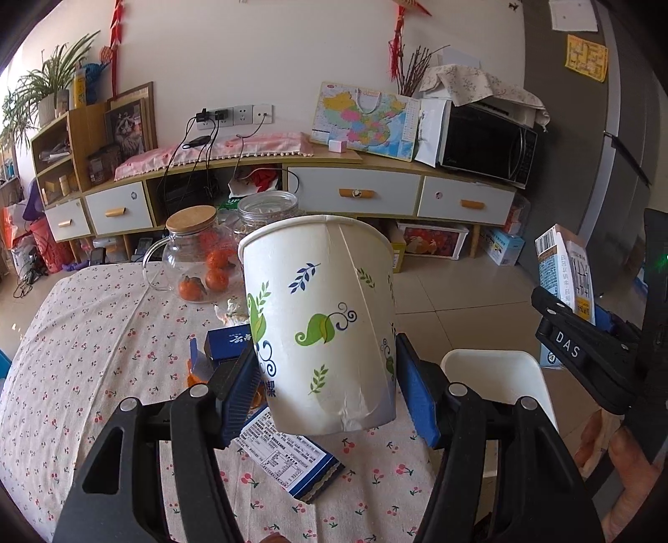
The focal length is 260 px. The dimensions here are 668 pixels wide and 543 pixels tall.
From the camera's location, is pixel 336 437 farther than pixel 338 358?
Yes

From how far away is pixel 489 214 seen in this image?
946mm

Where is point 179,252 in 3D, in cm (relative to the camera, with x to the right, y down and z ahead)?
(-22.6, -3.6, 34.2)

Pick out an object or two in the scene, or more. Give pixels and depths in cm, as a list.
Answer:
- flat printed packet (292,460): 19.6 cm
- blue box (230,343): 26.0 cm
- wooden lid (191,219): 34.1 cm
- cup (322,326): 8.7 cm

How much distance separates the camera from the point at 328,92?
86.0 cm

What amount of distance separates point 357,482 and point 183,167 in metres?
0.975

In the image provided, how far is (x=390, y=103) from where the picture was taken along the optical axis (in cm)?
85.5

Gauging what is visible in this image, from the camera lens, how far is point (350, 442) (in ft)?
0.755

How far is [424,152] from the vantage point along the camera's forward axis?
0.848 metres

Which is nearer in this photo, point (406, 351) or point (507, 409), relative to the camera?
point (507, 409)

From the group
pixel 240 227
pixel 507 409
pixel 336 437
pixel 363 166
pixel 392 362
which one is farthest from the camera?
pixel 363 166

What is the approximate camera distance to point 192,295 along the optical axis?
37.1cm

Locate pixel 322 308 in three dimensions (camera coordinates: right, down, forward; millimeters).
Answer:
(-2, 11, 88)

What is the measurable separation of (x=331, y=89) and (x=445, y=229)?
0.768 m

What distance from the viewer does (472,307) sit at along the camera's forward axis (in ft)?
2.834

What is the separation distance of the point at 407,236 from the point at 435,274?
0.198 metres

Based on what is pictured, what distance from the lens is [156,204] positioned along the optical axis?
32.17 inches

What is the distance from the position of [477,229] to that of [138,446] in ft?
4.121
